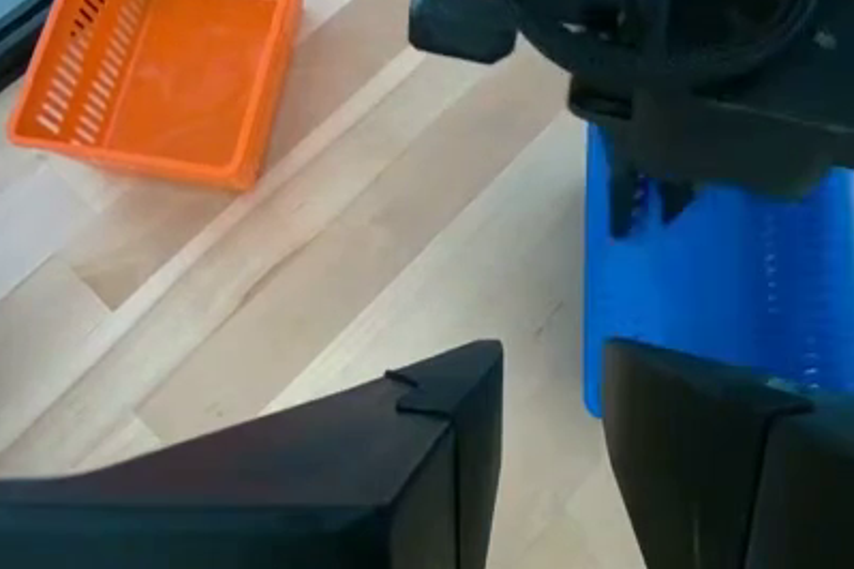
If this photo were printed mirror-reversed across a two-page spread, which page would the orange basket located at [150, 90] be on, left or right?
Right
Does a rightward nudge carry the orange basket located at [150, 90] toward the centre or away from the centre of the image?
Toward the centre
